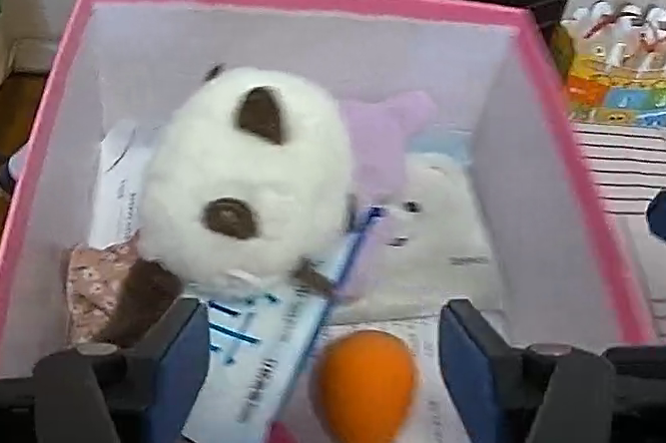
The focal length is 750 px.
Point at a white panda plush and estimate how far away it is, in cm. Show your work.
Position in the image: (249, 173)
Edge pixels: (232, 296), (265, 69)
Size in pixels = sqrt((265 - 232)^2 + (296 - 69)^2) = 229 px
True size ≈ 7.6 cm
Distance = focal length * true size / size in pixels = 750 * 7.6 / 229 = 24.9 cm
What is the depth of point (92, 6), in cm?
30.9
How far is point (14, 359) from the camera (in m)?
0.207
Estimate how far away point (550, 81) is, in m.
0.291
